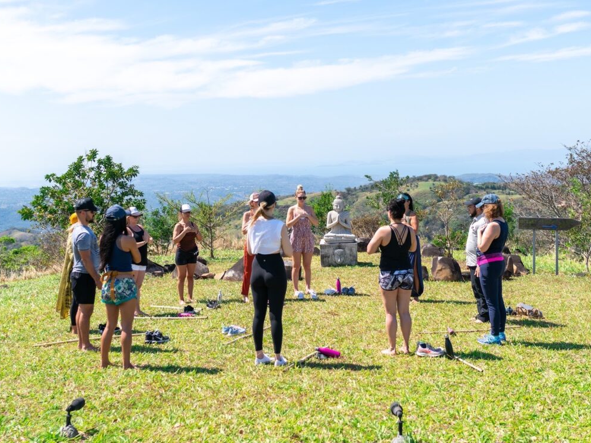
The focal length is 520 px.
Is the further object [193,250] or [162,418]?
[193,250]

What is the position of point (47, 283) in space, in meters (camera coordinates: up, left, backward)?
(-1.70, 6.76, -14.12)

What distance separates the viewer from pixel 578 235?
16.3m

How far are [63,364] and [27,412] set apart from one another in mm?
1473

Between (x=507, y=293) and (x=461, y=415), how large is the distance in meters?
6.96

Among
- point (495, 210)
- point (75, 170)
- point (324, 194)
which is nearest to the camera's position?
point (495, 210)

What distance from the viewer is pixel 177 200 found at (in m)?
23.0

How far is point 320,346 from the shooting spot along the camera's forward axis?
725 cm

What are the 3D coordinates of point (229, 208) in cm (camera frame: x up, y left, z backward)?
(54, 274, -2145)

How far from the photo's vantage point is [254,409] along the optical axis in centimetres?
500

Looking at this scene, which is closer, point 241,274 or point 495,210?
point 495,210

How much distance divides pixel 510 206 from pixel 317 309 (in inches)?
599

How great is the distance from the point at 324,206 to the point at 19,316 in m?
15.0

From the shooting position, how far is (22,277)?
695 inches

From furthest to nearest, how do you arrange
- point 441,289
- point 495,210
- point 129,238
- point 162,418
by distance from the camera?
1. point 441,289
2. point 495,210
3. point 129,238
4. point 162,418

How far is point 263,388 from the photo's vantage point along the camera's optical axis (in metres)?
5.53

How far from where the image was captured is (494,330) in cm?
715

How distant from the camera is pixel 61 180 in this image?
657 inches

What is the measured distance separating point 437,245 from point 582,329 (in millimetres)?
10772

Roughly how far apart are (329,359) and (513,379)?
7.07ft

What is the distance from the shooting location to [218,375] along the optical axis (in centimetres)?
596

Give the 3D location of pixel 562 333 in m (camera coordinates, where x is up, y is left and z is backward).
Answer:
(-1.68, -4.01, -7.77)

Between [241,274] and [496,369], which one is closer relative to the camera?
[496,369]
